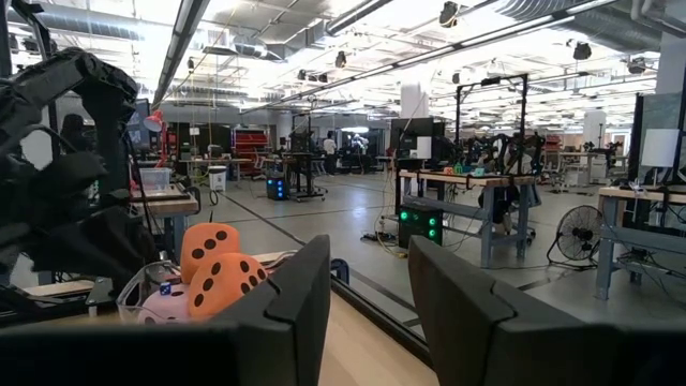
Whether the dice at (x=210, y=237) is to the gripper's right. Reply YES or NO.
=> NO
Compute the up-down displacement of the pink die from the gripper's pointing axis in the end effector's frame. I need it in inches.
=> 9.6 inches down
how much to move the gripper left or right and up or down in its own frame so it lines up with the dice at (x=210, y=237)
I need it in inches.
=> 7.9 inches left / 7.2 inches down
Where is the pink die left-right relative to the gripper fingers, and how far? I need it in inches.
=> 9.5 inches left
